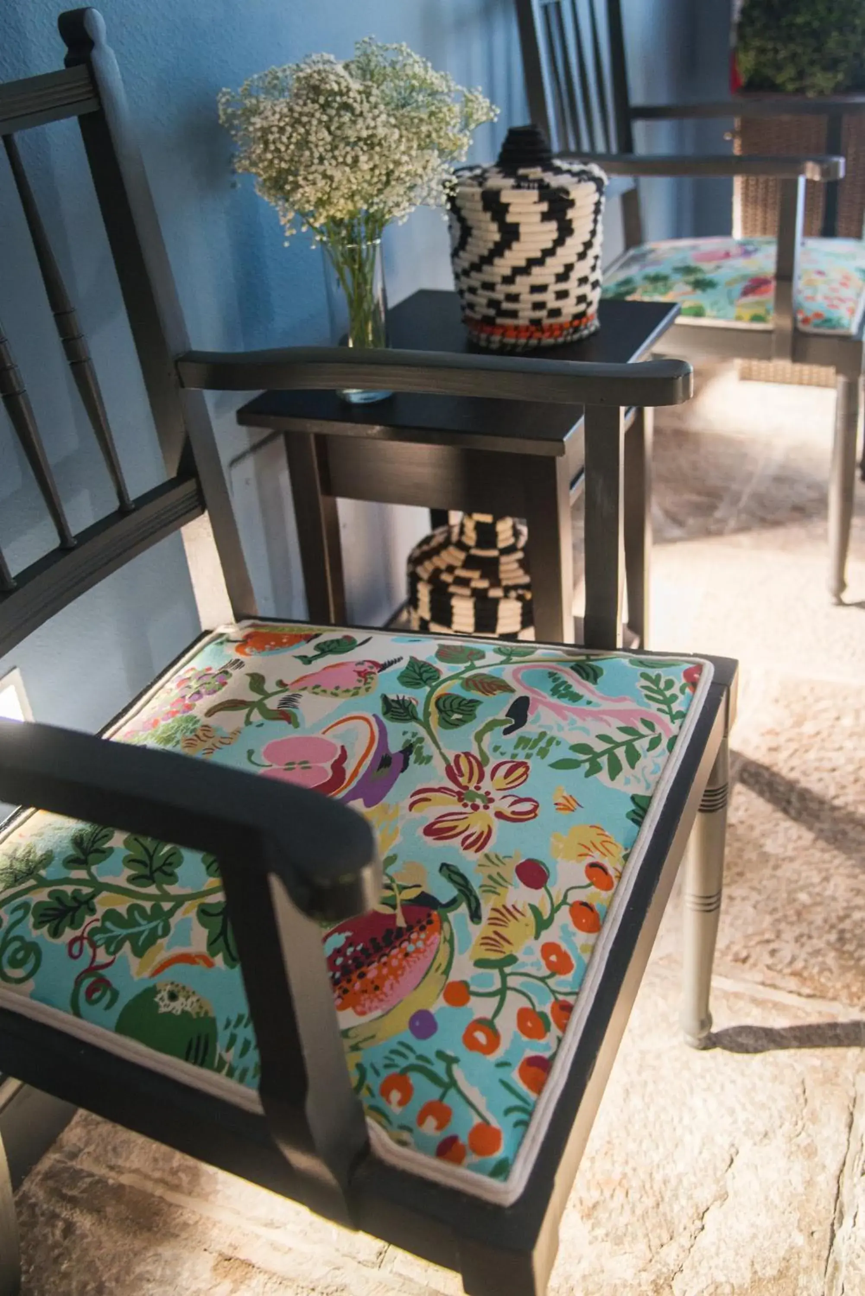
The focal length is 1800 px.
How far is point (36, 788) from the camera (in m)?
1.19
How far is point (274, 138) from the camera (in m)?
1.72
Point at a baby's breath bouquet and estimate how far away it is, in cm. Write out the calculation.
Pixel: (351, 154)
Edges: (349, 344), (362, 40)
Apparent span = sqrt((362 - 349)^2 + (344 - 40)^2) = 304 px
Actual span ≈ 29.9 cm
Distance from the camera = focal length * actual span / apparent span = 1800 * 29.9 / 304 = 177.0 cm
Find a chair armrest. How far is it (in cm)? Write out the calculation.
Pixel: (441, 373)
Edges: (176, 366), (690, 385)
Apparent span = sqrt((690 - 176)^2 + (385 - 366)^2) = 514 px
Actual span ≈ 44.9 cm
Distance from the camera = focal length * actual span / apparent span = 1800 * 44.9 / 514 = 157.2 cm
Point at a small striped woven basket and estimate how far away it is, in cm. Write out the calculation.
Pixel: (527, 245)
Edges: (527, 349), (529, 126)
Apparent span = sqrt((529 - 527)^2 + (349 - 126)^2) = 223 px
Actual span ≈ 23.3 cm
Distance from the camera = focal length * actual span / apparent span = 1800 * 23.3 / 223 = 188.1 cm
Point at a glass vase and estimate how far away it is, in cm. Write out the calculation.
Pixel: (357, 302)
Edges: (350, 243), (366, 401)
Apparent span = sqrt((366 - 350)^2 + (401 - 243)^2) = 159 px
Actual span ≈ 16.6 cm
Distance from the camera = focal length * actual span / apparent span = 1800 * 16.6 / 159 = 187.9 cm
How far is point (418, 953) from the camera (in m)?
1.36
